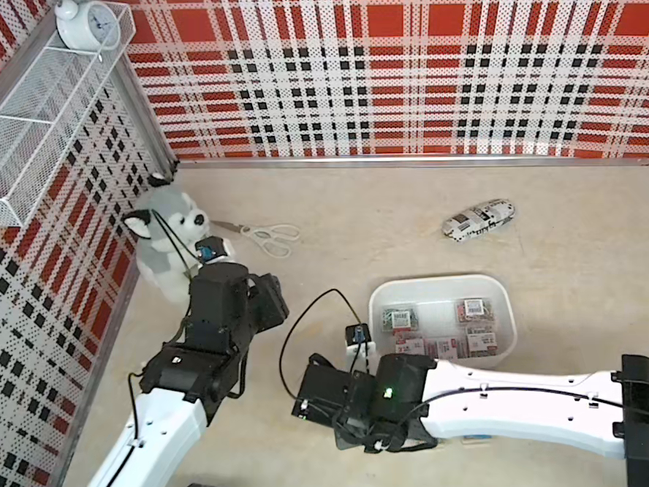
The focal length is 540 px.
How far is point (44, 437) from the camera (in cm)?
84.8
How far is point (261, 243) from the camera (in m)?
1.088
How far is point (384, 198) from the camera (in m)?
1.184
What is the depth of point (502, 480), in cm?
81.3
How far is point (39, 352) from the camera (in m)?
0.838
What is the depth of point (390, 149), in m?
1.284
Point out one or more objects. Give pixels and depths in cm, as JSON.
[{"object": "white alarm clock", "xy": [81, 22], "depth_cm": 81.0}, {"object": "white wire mesh shelf", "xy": [3, 180], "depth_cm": 69.4}]
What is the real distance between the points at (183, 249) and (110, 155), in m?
0.489
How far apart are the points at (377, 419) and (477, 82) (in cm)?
80.2
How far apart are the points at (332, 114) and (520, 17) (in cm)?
45.3
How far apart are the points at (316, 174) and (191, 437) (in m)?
0.771
